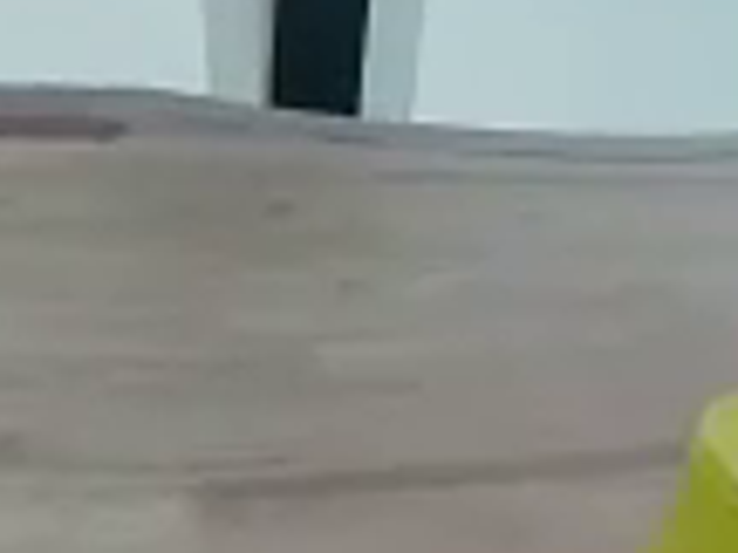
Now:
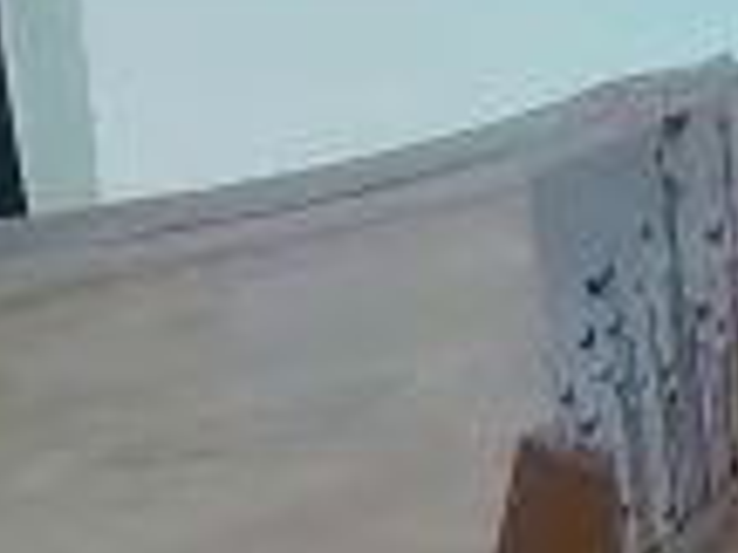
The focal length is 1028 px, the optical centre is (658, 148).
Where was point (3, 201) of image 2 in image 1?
[357, 115]
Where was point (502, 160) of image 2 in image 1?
out of view
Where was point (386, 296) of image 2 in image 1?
[672, 230]
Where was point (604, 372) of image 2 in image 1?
out of view
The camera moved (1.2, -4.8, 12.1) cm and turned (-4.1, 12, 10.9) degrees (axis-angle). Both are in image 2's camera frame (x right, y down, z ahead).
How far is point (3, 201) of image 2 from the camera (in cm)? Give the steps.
In image 1: (357, 115)
Lens distortion: too large to triangulate
Depth: about 65.0 cm
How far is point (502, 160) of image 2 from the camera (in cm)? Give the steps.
In image 1: out of view, so can't triangulate
Depth: about 54.5 cm
